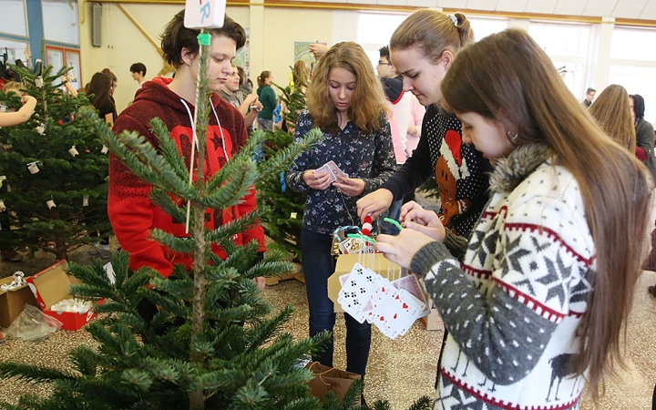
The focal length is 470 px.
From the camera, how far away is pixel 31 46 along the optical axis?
8.55 meters

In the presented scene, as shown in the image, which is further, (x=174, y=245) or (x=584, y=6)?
(x=584, y=6)

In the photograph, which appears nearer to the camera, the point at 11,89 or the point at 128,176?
the point at 128,176

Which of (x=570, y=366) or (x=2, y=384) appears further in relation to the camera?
(x=2, y=384)

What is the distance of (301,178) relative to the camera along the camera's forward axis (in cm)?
217

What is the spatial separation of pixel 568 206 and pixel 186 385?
2.48ft

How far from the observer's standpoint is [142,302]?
1.59 m

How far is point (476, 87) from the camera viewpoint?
92 cm

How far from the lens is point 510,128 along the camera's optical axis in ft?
3.06

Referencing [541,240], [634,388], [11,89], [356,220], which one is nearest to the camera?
[541,240]

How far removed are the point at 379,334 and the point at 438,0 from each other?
868cm

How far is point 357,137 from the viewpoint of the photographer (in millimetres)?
2166

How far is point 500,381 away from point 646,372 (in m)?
2.64

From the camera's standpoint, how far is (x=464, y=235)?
1.59m

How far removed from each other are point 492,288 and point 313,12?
10.2 meters

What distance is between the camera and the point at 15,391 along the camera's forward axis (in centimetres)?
247

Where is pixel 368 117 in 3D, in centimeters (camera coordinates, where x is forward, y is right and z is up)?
(212, 18, 39)

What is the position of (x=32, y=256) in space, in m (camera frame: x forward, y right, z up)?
(3.75, -2.35, -0.41)

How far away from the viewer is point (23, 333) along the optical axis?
3.02 metres

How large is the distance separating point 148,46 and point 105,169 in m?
7.78

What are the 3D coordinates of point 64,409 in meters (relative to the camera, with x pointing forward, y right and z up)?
(0.90, -0.50, -0.39)

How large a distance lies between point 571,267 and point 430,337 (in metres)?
2.53

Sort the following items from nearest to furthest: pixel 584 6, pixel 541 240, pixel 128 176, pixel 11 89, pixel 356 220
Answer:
pixel 541 240
pixel 128 176
pixel 356 220
pixel 11 89
pixel 584 6
